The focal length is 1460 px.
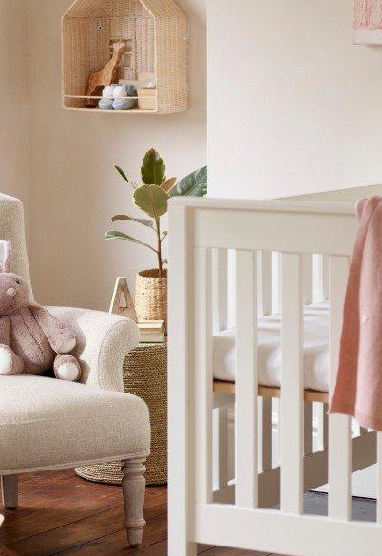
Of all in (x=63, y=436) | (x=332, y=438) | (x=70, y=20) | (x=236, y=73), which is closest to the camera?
(x=332, y=438)

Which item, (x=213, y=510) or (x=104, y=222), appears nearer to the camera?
(x=213, y=510)

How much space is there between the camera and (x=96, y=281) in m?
4.71

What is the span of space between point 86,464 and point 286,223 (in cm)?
89

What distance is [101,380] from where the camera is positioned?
3.23 meters

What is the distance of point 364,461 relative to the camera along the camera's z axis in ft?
9.62

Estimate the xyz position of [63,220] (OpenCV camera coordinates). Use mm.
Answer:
(-416, -189, 4758)

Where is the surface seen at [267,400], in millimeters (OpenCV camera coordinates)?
(149, 238, 2859)

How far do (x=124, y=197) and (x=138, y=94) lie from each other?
0.36 metres

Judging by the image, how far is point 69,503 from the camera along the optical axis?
140 inches

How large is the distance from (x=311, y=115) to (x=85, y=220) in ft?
4.23

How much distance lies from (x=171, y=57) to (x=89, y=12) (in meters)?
0.38

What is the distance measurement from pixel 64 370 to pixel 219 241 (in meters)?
0.85

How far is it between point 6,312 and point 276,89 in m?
0.89

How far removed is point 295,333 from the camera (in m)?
2.46

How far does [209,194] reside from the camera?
3834mm

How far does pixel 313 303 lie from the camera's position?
3.23 metres

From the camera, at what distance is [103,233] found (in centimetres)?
468

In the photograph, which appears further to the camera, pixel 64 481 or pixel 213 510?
pixel 64 481

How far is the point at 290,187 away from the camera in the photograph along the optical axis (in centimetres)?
368

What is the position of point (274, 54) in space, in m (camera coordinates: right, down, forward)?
(0.21, -0.56, 3.64)

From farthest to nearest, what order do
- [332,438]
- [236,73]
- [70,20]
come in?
[70,20] → [236,73] → [332,438]

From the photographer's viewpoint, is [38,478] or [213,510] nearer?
[213,510]
